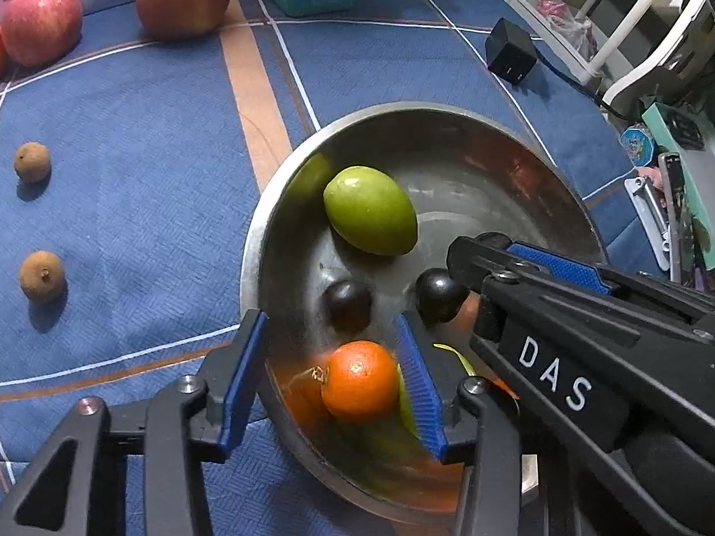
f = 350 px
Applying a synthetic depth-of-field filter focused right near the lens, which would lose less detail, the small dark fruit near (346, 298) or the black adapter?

the small dark fruit

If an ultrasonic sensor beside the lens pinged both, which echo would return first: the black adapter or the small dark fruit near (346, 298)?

the small dark fruit

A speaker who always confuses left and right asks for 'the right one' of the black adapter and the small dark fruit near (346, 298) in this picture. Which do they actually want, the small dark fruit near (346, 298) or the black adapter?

the small dark fruit

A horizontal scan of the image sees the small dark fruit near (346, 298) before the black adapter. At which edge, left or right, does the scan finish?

right

